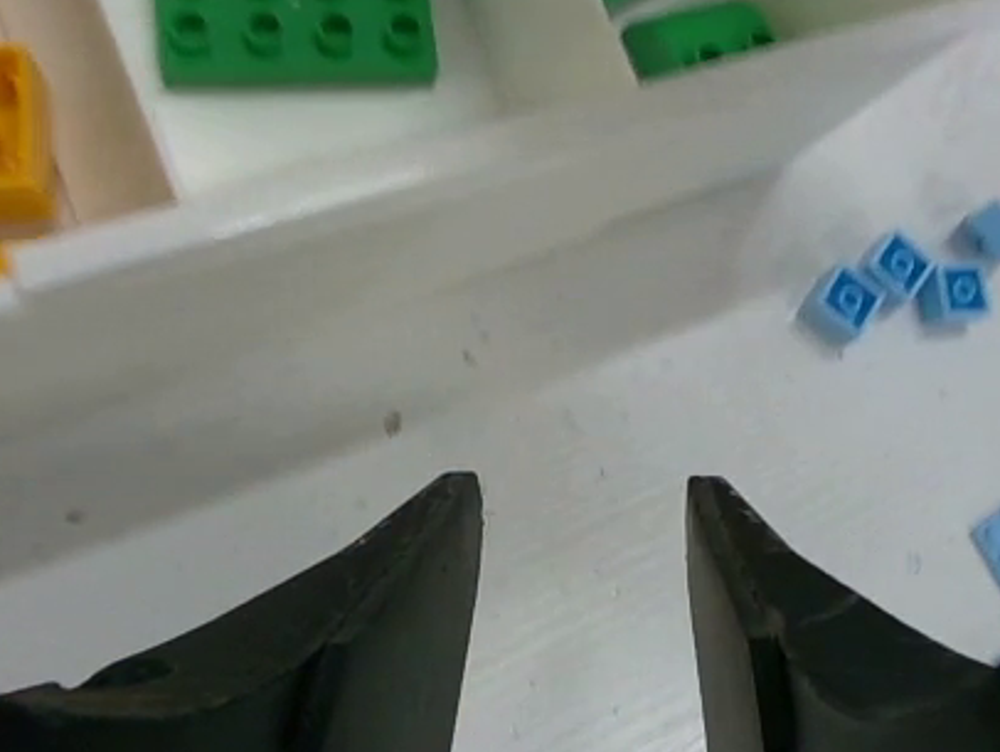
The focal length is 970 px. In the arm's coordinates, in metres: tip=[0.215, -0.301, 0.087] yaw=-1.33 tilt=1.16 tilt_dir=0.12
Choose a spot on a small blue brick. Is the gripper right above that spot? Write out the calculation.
Small blue brick: pixel (843, 302)
Spot straight below the gripper: (506, 547)
Error right in the picture ≈ 0.090 m
Error up in the picture ≈ 0.069 m
Picture right, in the arm's axes = (cos(yaw), sin(yaw)) = (cos(-1.33), sin(-1.33)) = (0.238, -0.971)
Picture up, in the arm's axes = (-sin(yaw), cos(yaw)) = (0.971, 0.238)
Move = error right × picture right + error up × picture up = 0.090 × (0.238, -0.971) + 0.069 × (0.971, 0.238) = (0.088, -0.071) m
New position = tip + move = (0.215, -0.301) + (0.088, -0.071) = (0.303, -0.372) m
Distance to move = √(0.088² + (-0.071)²) = 0.113 m
Lined up (within 0.02 m)? 0.113 ≥ 0.02, so no
